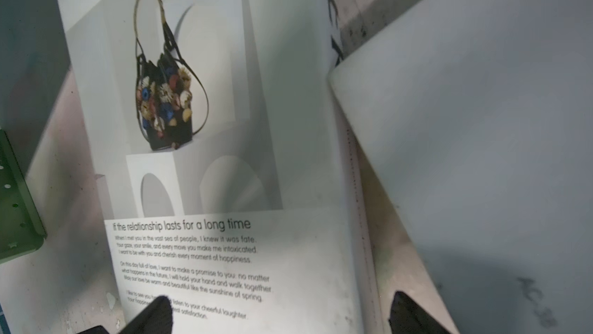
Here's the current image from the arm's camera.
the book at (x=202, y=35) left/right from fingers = 0.032 meters to the left.
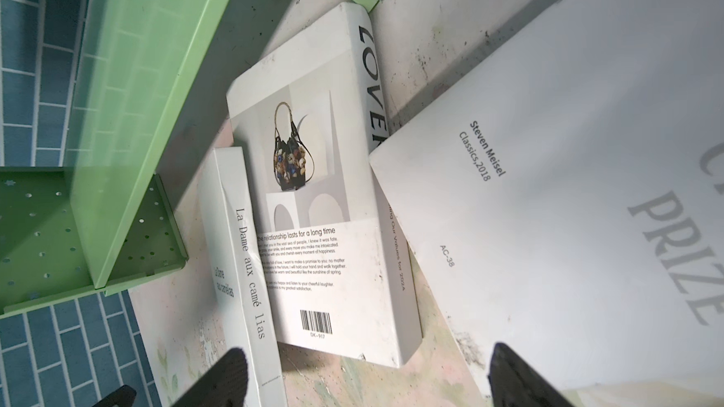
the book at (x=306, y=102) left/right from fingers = 0.047 meters to the left.
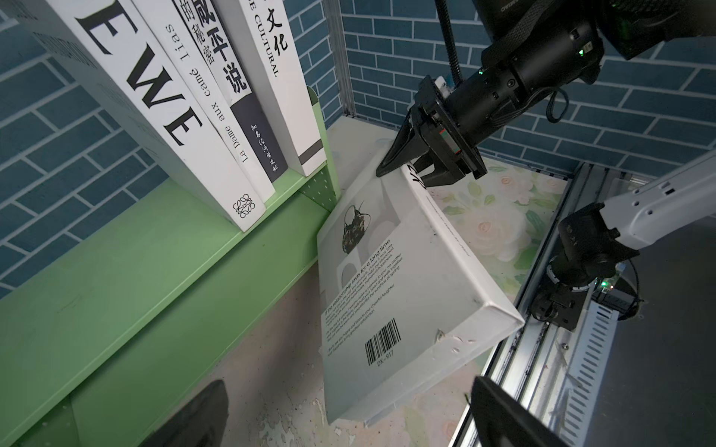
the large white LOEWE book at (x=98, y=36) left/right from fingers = 0.154 meters to the left.
